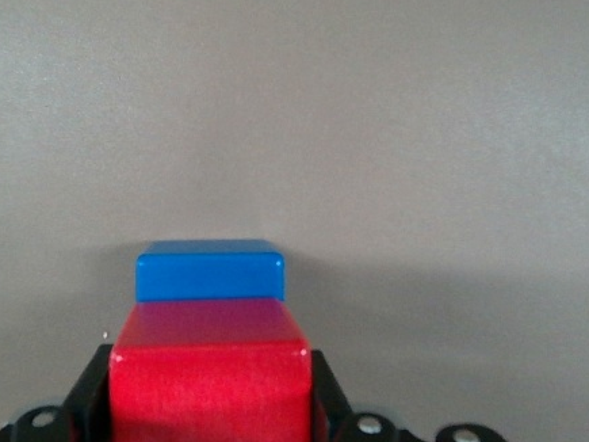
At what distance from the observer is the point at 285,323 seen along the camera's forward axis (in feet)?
0.52

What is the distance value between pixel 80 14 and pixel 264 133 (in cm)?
9.2

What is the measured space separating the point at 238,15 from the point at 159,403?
15.7cm

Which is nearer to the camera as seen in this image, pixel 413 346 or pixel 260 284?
pixel 260 284

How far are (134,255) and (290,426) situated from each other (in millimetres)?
109

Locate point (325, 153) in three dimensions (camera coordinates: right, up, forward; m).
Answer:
(0.013, 0.029, 0.227)

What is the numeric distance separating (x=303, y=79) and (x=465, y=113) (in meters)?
0.07

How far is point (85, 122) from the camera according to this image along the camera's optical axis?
0.21 meters

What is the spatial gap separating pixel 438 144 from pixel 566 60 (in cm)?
7.1

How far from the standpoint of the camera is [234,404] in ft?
0.45

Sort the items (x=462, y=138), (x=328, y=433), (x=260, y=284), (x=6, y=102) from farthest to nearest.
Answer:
(x=462, y=138)
(x=6, y=102)
(x=260, y=284)
(x=328, y=433)

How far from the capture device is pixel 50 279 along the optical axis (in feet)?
0.70

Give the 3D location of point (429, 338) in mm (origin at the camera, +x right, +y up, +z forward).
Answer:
(59, -51, 240)

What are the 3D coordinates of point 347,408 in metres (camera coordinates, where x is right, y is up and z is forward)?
(0.012, -0.044, 0.129)

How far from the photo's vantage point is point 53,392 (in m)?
0.22

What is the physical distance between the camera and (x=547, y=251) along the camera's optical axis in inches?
9.67

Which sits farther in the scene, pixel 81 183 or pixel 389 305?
pixel 389 305

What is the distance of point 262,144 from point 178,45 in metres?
0.06

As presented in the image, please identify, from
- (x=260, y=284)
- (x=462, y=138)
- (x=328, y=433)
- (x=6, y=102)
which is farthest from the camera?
(x=462, y=138)

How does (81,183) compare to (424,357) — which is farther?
(424,357)

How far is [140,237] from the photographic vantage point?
8.54 inches

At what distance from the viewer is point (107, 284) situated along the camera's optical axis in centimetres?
21.6

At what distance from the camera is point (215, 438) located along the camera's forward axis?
13.8 cm
